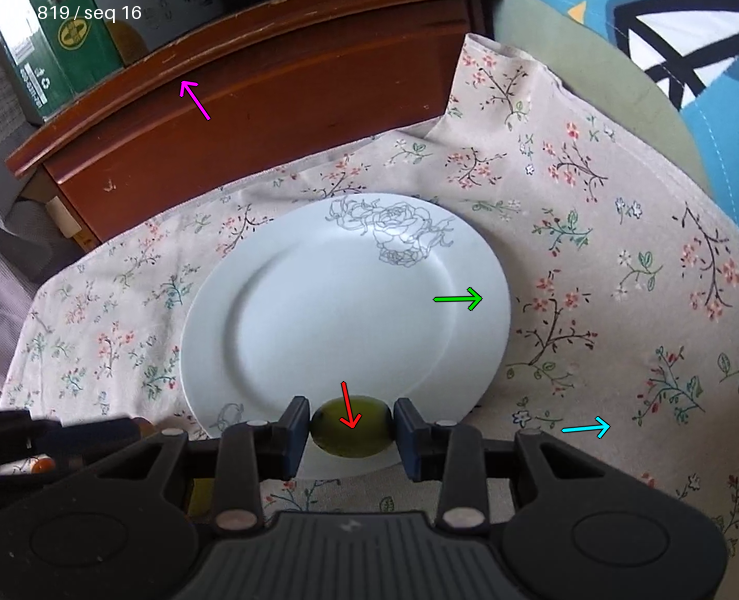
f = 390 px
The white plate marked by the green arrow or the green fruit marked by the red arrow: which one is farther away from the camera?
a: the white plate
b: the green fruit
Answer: a
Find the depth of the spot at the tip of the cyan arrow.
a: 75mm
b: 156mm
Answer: b
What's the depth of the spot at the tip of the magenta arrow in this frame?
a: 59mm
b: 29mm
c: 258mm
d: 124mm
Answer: c
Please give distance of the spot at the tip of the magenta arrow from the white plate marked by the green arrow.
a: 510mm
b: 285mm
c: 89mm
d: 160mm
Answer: b
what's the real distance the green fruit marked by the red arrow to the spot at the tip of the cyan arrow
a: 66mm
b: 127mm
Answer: b
